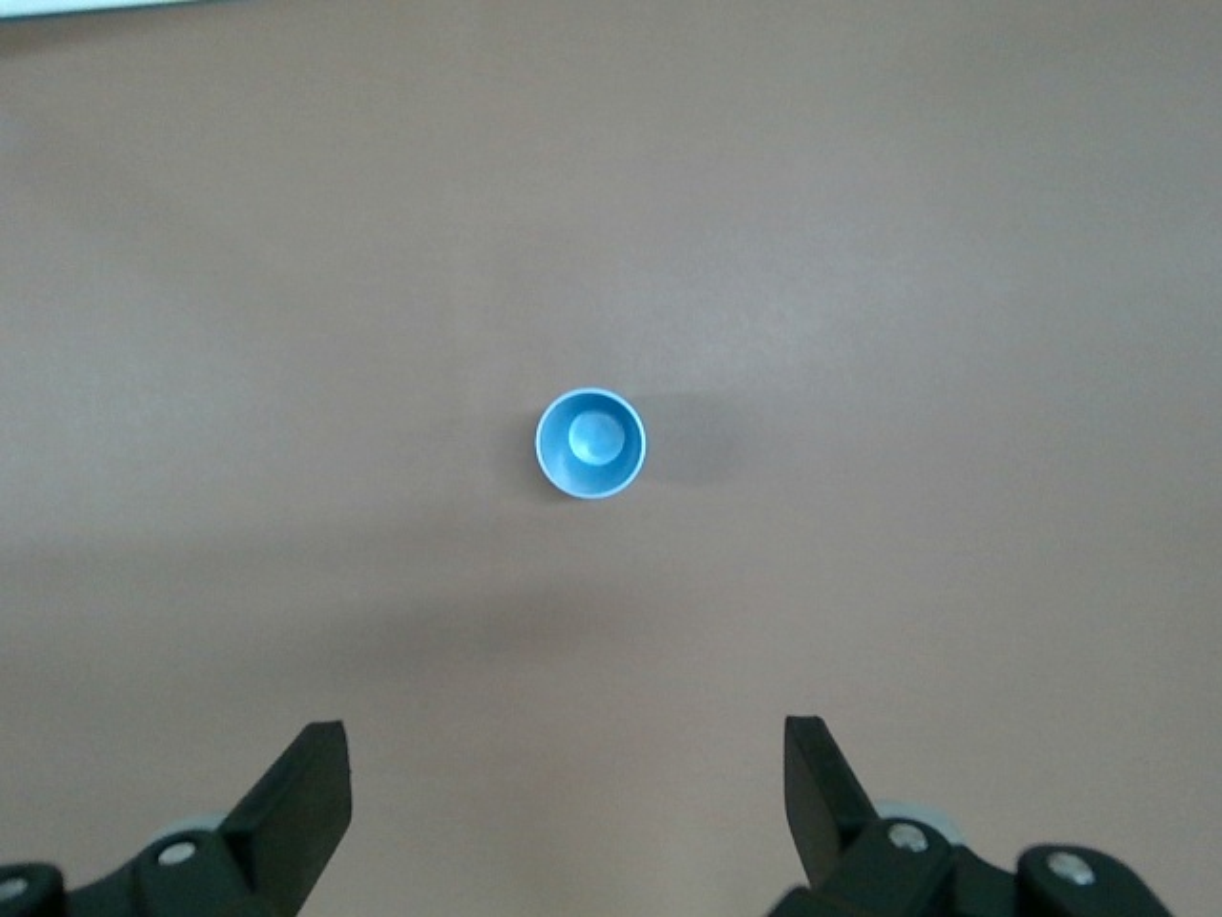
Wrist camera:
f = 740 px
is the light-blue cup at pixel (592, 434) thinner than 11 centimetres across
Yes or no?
yes

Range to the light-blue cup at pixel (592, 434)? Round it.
24 inches, roughly.

